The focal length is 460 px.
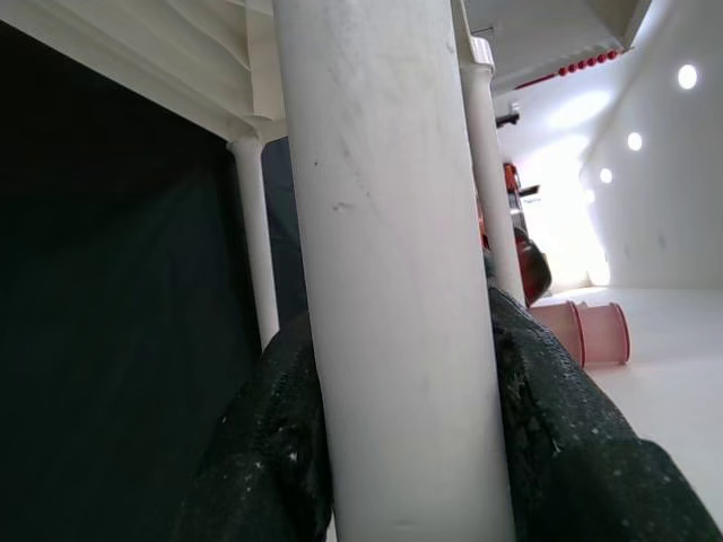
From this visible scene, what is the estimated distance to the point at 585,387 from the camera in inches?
2.45

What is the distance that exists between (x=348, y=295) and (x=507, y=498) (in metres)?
0.04

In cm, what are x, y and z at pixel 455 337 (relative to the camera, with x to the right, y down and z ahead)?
(1.3, 1.0, 6.5)

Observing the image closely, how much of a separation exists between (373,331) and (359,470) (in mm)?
21

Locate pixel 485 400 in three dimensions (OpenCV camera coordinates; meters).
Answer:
(0.018, 0.020, 0.067)

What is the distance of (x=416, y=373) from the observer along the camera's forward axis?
6.3cm

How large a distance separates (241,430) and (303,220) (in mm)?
31

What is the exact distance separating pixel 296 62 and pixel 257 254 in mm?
566

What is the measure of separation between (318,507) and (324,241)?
0.122 feet

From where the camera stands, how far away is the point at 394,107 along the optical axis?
0.06 metres

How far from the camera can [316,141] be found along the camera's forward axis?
6.6 centimetres

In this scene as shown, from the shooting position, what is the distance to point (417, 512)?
0.208 feet

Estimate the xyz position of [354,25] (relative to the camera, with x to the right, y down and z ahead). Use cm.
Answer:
(-0.1, -3.3, 6.3)

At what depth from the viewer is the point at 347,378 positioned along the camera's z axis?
2.57 inches

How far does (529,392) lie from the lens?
6.2 centimetres

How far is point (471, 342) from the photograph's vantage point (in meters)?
0.07

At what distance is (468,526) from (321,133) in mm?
59

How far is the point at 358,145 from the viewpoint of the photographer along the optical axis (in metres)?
0.06
